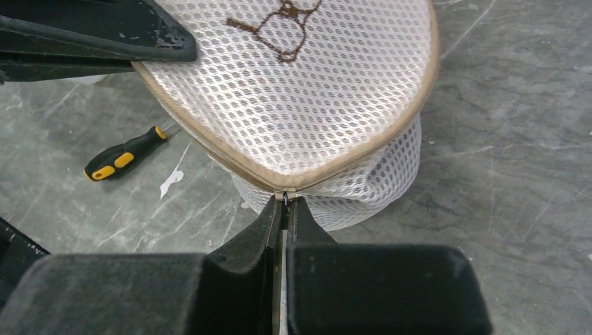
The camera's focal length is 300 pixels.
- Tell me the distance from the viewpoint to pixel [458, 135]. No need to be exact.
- roughly 25 centimeters
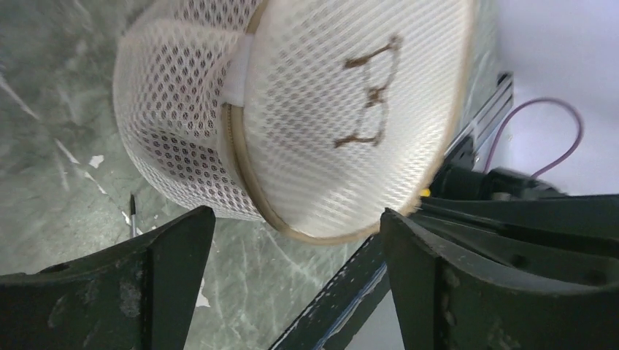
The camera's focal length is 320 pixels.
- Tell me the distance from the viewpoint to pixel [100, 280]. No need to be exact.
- roughly 7 centimeters
